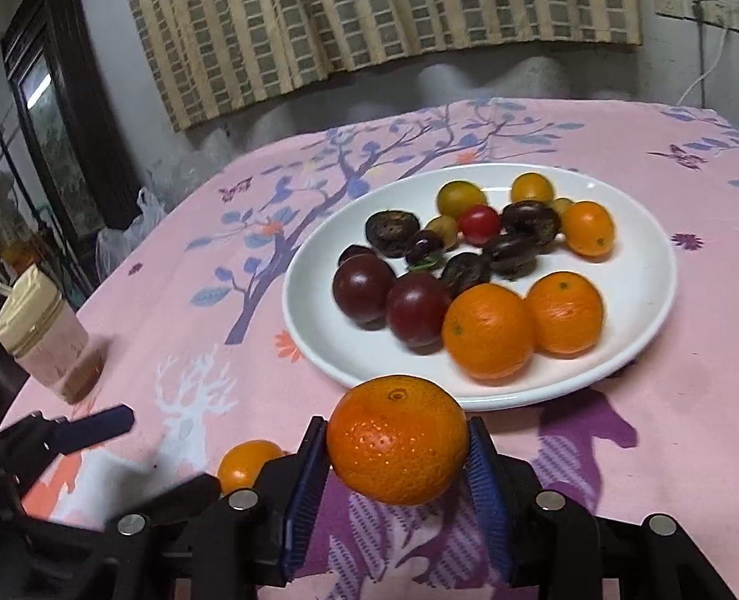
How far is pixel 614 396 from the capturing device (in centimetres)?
15.9

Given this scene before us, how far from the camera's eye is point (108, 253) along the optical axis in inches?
42.32

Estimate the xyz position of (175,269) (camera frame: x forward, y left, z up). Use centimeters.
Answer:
(42.0, 22.9, 4.0)

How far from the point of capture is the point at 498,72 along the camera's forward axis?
86.5 cm

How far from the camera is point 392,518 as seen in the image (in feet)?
0.501

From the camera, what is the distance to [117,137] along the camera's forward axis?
4.220ft

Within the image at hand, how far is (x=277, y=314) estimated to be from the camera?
0.946 ft

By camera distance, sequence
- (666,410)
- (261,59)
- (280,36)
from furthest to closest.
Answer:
1. (261,59)
2. (280,36)
3. (666,410)

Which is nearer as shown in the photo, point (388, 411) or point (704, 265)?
point (388, 411)

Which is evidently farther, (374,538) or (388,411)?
(374,538)

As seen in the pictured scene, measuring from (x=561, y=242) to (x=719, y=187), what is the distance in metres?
0.217

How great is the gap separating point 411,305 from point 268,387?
0.106 meters

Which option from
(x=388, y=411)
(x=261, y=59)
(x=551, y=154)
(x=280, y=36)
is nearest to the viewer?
(x=388, y=411)

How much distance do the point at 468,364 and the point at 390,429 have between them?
0.085 metres

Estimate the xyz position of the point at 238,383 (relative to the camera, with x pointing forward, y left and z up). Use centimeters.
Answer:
(24.6, 8.8, -5.4)

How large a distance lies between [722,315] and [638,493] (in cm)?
13.2

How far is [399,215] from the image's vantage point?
29.6cm

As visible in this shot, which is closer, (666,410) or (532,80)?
(666,410)

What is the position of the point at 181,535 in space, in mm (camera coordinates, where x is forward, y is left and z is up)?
(66, 42, -50)

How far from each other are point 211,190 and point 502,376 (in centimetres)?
59.1

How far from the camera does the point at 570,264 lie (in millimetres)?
238

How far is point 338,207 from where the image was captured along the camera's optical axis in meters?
0.409

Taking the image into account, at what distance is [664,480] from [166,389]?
0.321 meters
